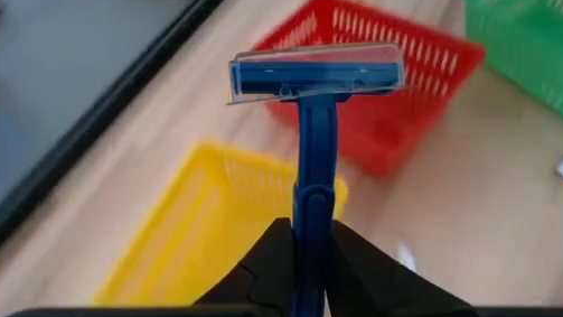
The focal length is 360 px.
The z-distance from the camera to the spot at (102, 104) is 14 in.
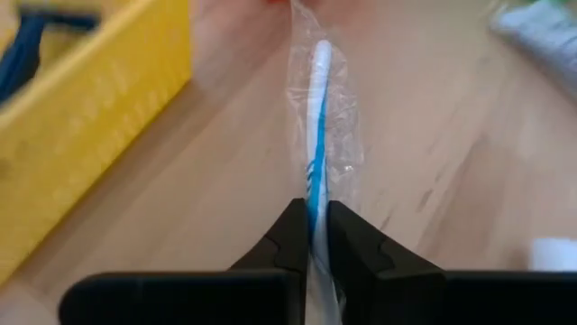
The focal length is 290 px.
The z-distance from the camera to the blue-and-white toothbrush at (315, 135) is 5 in.
